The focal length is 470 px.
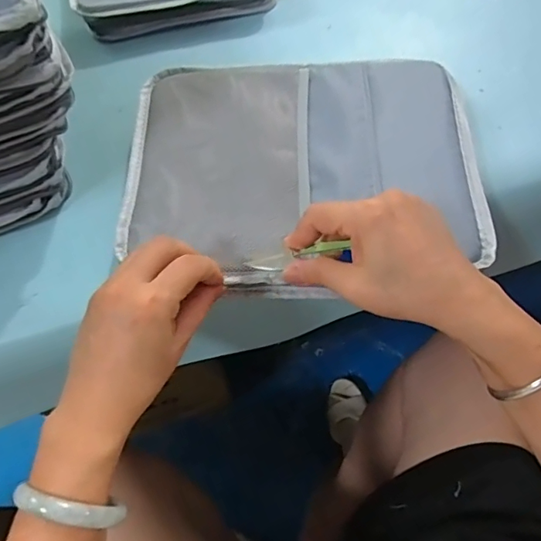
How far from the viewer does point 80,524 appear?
26.8cm

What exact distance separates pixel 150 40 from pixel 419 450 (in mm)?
552

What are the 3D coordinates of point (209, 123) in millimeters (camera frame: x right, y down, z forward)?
(-53, -129, 416)

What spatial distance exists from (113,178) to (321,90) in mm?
209

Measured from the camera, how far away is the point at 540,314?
3.454 feet

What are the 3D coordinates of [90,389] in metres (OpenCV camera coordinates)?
(-0.109, 0.072, 0.287)

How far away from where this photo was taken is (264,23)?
1.728 feet

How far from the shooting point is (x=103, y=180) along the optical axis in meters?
0.441

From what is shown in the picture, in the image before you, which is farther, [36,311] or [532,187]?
[532,187]

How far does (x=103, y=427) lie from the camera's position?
11.04 inches

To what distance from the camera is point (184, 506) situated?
0.551 m

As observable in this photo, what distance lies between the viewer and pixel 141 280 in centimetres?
29.3

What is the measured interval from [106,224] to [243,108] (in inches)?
6.33

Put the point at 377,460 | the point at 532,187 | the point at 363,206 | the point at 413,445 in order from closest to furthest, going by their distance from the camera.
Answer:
the point at 363,206 → the point at 413,445 → the point at 377,460 → the point at 532,187

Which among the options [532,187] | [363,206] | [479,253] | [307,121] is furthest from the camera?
[532,187]

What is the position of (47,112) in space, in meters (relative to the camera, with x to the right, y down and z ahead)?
(-0.172, -0.122, 0.366)

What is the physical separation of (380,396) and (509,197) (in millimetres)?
462

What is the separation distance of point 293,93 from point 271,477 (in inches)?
28.92

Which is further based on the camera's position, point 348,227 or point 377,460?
point 377,460

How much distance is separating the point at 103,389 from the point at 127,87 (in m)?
0.338

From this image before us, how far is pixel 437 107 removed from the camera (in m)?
0.413

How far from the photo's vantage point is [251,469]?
922 millimetres
